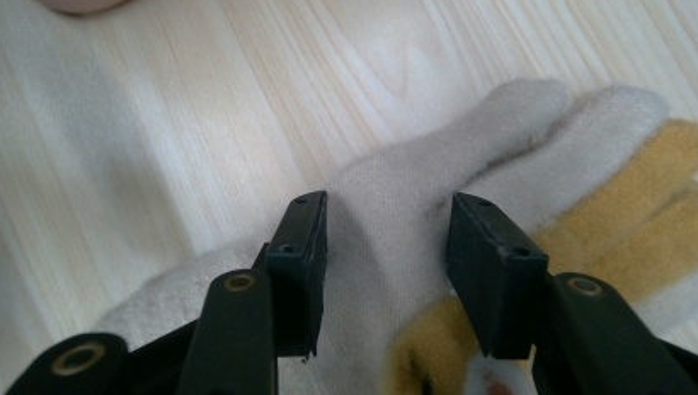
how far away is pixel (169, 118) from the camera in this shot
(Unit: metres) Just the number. 0.142
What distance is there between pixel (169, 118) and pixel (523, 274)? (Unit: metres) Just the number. 0.134
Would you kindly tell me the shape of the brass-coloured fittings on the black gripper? Round, like rings
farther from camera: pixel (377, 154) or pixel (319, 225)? pixel (377, 154)
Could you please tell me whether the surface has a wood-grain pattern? Yes, the surface has a wood-grain pattern.
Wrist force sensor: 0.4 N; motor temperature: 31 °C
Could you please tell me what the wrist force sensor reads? The wrist force sensor reads 0.4 N.
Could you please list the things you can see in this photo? Gripper jaws, a fabric glove, a wood-grain surface
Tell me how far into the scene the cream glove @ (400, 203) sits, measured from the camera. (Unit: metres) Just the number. 0.103
